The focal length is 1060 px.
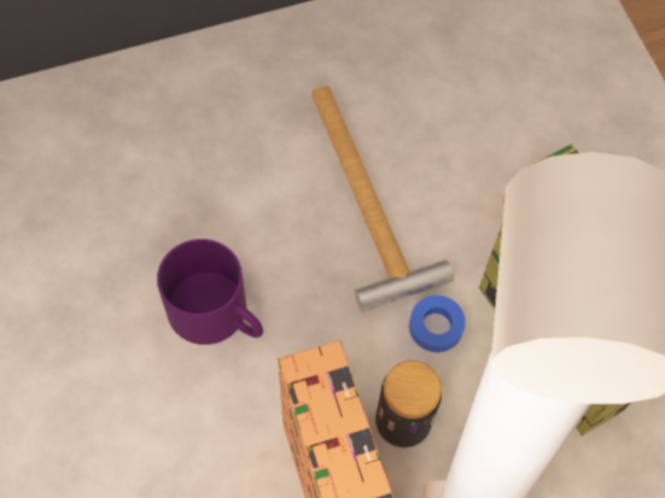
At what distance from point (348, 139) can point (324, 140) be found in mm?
40

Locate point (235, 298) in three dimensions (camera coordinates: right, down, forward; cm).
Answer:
(-10.1, 5.2, 110.5)

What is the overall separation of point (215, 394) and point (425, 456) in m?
0.235

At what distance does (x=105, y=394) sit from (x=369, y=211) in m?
0.359

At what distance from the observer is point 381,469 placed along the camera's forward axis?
35.27 inches

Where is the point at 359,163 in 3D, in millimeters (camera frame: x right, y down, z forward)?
(31, -101, 1244)

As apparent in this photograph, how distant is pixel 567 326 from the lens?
1.332 feet

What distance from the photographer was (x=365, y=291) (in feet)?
3.839

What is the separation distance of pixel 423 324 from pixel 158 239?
32.0 cm

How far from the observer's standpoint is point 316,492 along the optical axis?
3.001 ft

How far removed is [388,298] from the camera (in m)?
1.173

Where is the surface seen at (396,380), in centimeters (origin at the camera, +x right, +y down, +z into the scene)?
(6.2, 12.8, 103.0)

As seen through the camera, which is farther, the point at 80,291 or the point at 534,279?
the point at 80,291

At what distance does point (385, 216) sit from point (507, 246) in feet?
2.525

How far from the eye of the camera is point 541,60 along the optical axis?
134.2cm

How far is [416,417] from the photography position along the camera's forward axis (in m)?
1.026

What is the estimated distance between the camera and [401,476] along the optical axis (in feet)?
3.632

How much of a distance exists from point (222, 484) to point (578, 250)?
754mm

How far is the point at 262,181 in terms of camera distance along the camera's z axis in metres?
1.258
